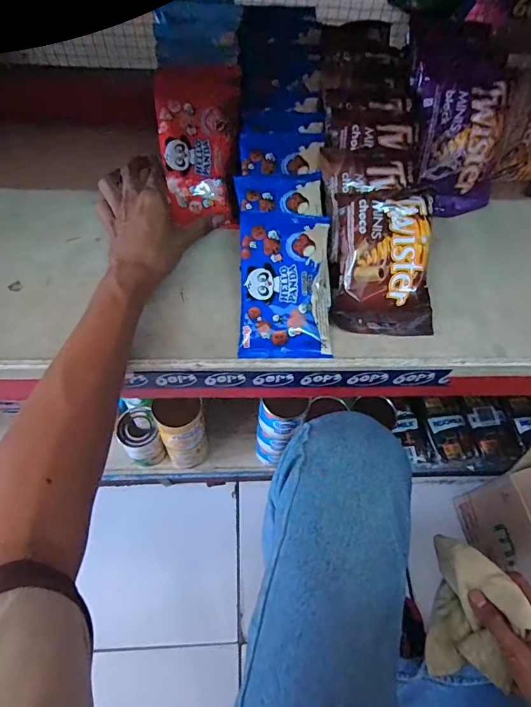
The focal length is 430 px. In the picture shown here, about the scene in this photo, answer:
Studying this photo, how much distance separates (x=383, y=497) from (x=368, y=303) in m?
0.19

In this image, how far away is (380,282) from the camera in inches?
17.01

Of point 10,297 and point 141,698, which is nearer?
point 10,297

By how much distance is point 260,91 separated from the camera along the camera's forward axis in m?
0.49

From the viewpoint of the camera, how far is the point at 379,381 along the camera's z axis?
1.414ft

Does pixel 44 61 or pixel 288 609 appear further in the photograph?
pixel 44 61

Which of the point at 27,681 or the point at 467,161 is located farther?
the point at 467,161

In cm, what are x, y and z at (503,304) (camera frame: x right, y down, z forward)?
(25.7, -5.3, 46.7)

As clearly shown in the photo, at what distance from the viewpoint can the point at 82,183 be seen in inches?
21.72

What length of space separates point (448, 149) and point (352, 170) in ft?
0.40

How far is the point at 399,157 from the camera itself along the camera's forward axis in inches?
18.22

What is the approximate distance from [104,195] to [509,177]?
0.48 metres

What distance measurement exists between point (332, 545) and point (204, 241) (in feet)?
1.09

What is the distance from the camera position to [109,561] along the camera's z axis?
1.22 m

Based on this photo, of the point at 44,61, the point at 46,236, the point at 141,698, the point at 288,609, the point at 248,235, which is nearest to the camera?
the point at 288,609

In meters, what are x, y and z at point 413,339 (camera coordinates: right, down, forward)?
(0.149, -0.014, 0.436)

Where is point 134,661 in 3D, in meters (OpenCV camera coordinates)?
(-0.209, 0.491, 0.688)

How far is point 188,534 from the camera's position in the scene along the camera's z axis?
1402mm

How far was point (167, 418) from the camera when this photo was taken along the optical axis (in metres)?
0.62

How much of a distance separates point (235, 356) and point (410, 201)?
233 mm

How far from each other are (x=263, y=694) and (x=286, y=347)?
0.911ft

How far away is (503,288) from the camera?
476mm

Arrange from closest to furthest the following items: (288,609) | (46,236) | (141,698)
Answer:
(288,609) → (46,236) → (141,698)
